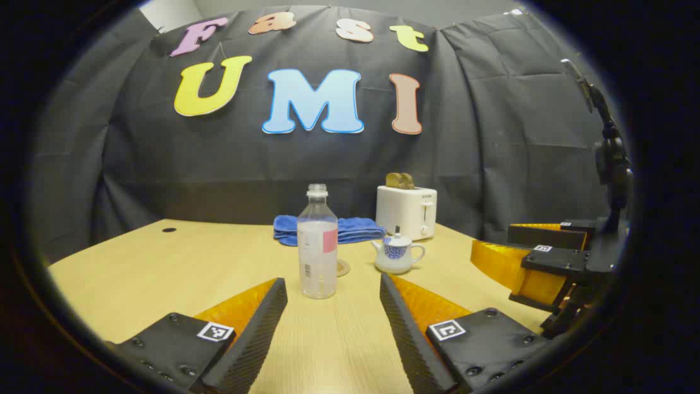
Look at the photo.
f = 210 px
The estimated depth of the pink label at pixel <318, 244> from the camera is 28 centimeters.
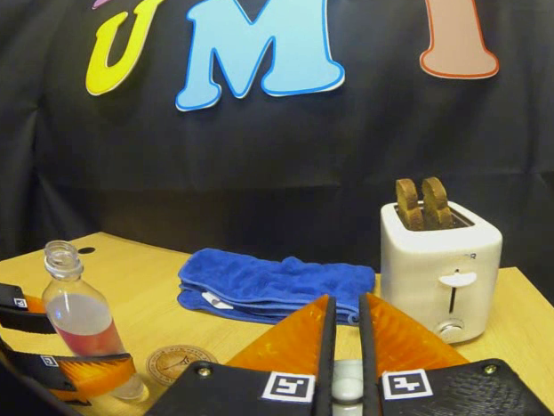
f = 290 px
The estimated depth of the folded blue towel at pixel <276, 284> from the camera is 44 centimeters.
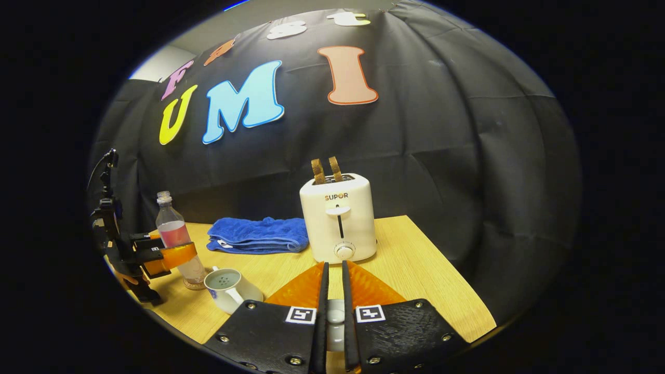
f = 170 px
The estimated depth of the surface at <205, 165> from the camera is 48 centimeters.
